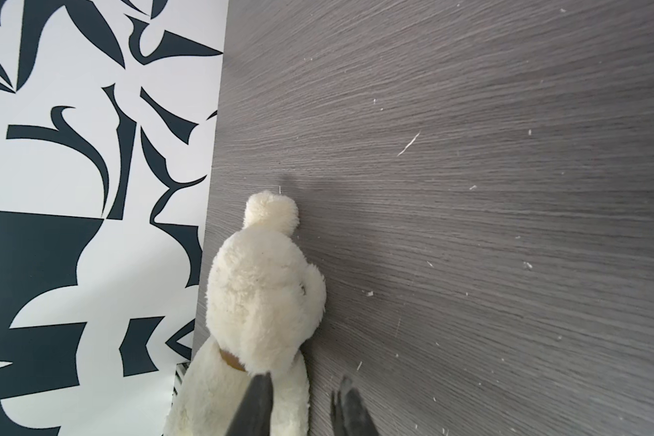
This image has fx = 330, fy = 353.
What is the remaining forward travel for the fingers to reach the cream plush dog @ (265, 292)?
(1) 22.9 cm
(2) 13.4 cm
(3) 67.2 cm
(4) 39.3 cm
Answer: 2
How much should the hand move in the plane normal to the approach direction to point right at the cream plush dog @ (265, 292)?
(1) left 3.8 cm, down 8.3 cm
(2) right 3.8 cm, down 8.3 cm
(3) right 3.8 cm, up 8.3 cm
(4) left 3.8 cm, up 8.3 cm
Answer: 1
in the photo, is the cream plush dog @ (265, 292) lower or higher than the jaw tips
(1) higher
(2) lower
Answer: 1
